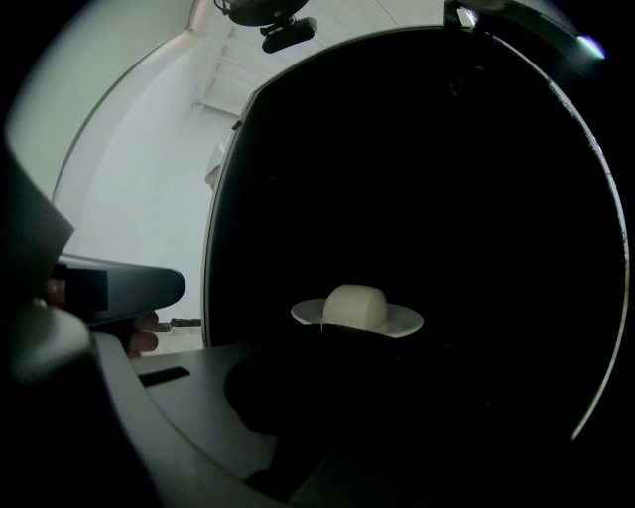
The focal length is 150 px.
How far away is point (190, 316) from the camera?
1.23 m

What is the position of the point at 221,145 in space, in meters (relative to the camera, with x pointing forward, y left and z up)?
(0.445, 0.386, 0.406)

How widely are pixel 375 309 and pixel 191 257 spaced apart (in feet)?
6.07

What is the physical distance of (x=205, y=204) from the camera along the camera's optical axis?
4.643ft

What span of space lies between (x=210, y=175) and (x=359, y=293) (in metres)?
0.62

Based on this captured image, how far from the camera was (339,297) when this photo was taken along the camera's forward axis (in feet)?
0.49

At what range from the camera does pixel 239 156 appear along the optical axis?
158 mm

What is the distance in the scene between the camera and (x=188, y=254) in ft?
4.21

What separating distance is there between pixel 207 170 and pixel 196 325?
165.5 centimetres

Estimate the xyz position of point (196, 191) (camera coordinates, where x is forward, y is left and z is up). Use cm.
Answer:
(134.6, 141.2, 66.2)

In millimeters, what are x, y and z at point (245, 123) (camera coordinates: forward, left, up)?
(158, 106, 176)

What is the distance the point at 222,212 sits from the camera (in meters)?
0.15

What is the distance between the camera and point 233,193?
0.16 m

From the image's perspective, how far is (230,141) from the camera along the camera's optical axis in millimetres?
162

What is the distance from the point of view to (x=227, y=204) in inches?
5.93
